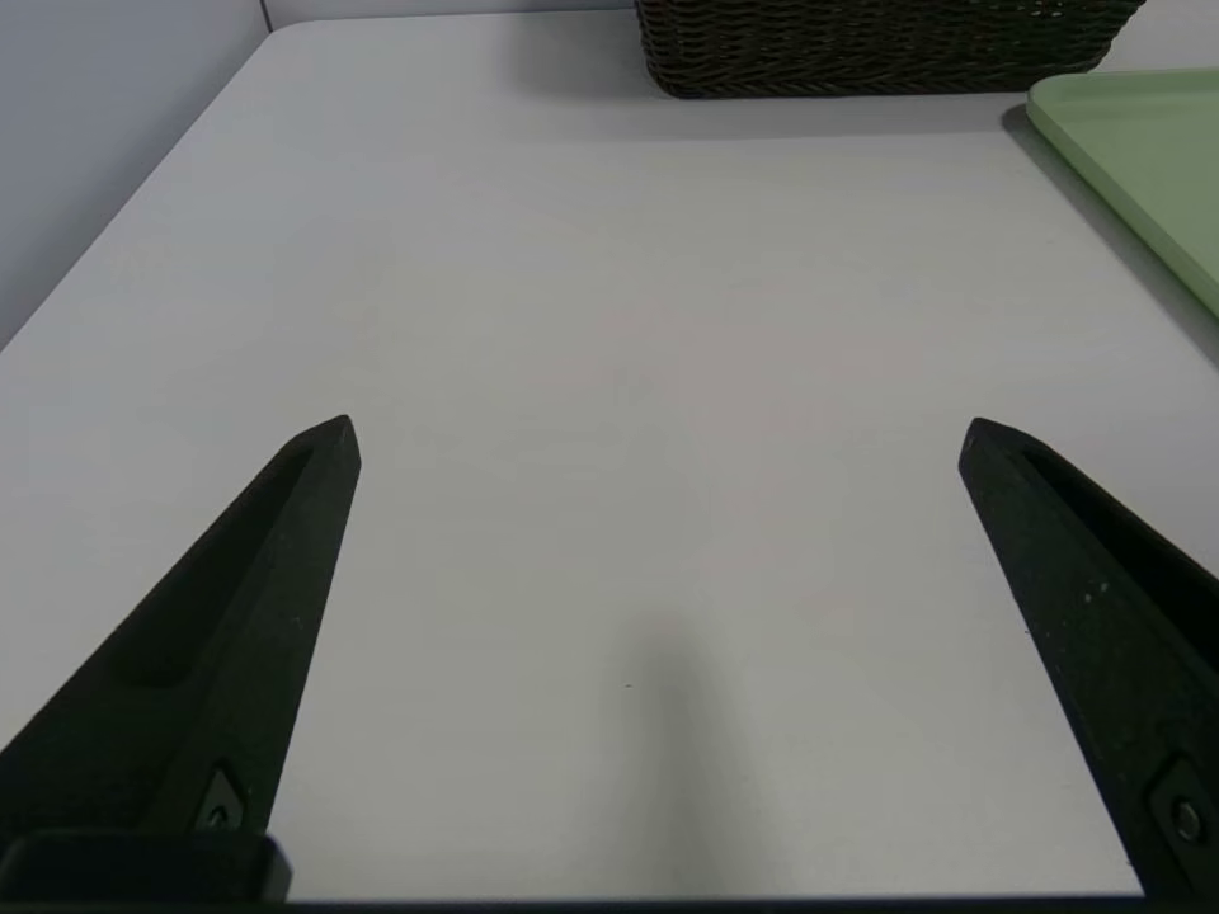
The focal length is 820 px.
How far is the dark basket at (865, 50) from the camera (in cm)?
42.1
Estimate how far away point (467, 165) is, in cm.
39.5
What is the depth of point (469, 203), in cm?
36.8
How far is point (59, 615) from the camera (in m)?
0.216
